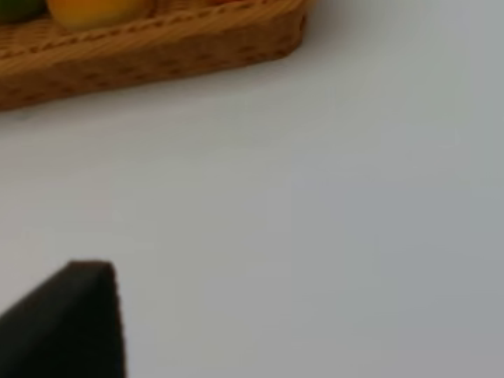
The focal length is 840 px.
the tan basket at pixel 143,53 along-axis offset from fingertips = 0.372 m
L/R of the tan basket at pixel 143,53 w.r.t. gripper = left
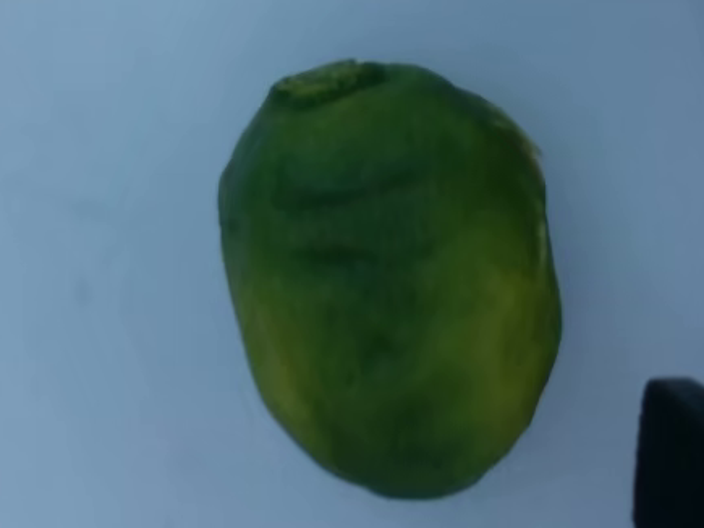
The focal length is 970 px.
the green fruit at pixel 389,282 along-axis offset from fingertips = 0.070 m
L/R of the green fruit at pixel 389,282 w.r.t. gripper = right
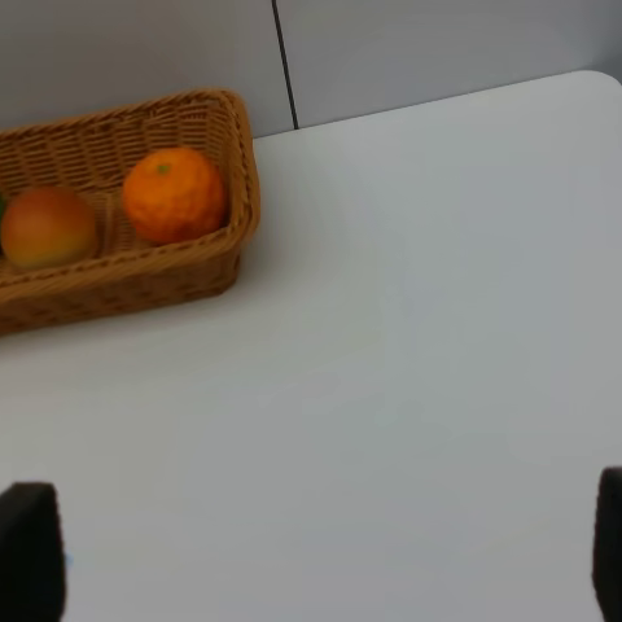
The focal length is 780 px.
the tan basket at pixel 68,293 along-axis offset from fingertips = 0.369 m
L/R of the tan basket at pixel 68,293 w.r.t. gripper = left
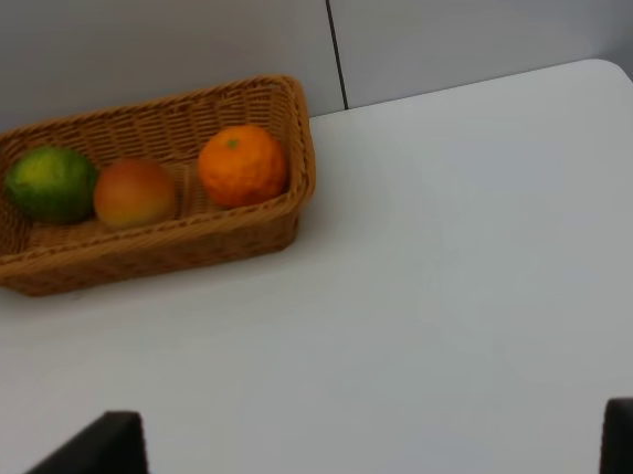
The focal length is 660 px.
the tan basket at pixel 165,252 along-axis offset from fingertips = 0.376 m
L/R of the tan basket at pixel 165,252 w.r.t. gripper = left
